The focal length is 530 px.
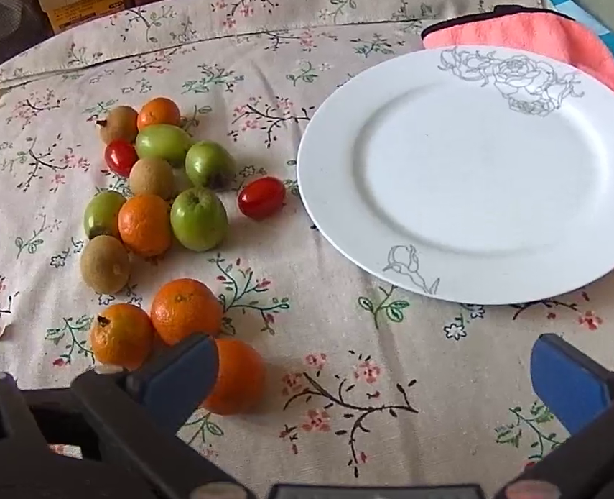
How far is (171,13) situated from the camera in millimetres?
435

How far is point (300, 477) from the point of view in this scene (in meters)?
0.200

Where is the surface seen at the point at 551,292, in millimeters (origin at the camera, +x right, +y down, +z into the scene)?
(107, 20, 218)

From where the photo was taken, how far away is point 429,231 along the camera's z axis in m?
0.264

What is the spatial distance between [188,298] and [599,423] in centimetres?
19.0

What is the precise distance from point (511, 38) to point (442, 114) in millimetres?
98

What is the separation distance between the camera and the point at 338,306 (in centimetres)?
24.7

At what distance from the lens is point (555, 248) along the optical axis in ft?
0.789

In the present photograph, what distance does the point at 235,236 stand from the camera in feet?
0.939

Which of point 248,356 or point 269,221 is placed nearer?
point 248,356

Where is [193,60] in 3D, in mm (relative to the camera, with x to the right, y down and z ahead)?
(-98, -157, 424)

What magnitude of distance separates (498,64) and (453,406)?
23.4cm

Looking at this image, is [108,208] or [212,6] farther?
[212,6]

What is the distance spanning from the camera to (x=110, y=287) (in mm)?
263

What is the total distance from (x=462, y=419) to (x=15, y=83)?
47.2 centimetres

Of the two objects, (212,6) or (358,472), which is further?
(212,6)

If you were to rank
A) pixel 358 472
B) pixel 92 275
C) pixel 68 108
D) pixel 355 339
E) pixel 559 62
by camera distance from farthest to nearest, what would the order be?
pixel 68 108, pixel 559 62, pixel 92 275, pixel 355 339, pixel 358 472

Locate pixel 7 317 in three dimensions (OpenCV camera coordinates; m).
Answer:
(-0.173, 0.041, 0.271)

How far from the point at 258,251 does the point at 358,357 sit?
0.082 meters

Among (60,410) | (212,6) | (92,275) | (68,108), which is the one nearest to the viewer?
(60,410)

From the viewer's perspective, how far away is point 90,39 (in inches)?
17.45

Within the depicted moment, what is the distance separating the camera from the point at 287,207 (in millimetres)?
294

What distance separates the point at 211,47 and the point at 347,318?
0.298 metres
